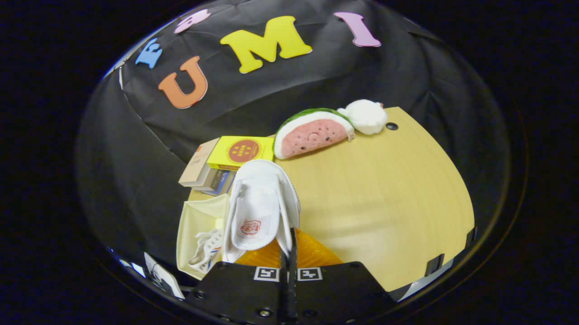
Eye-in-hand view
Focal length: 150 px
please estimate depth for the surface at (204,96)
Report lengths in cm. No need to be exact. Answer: Roughly 57cm.
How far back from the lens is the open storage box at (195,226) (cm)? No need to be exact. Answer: Close to 32cm.
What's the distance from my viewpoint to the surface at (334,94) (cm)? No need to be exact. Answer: I'd estimate 64cm.
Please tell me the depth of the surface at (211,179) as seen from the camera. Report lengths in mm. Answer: 518mm.
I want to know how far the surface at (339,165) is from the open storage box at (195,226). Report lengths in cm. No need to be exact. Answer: I get 51cm.
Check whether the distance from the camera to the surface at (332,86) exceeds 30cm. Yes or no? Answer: yes
